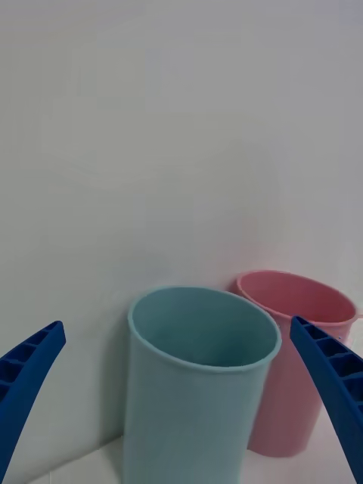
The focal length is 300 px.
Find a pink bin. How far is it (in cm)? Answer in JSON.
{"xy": [302, 302], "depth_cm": 49.5}
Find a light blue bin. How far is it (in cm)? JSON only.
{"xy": [197, 401], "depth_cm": 26.5}
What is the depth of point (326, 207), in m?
0.567
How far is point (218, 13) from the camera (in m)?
0.326
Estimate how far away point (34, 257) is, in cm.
28.5
